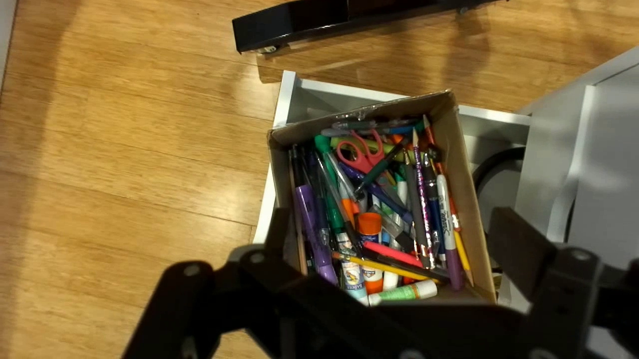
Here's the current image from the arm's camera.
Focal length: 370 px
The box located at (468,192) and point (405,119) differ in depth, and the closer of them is the box located at (468,192).
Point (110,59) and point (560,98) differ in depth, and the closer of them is point (560,98).
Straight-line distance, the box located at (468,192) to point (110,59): 40.4 inches.
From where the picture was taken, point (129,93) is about 39.4 inches away.
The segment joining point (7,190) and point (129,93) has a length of 17.3 inches.
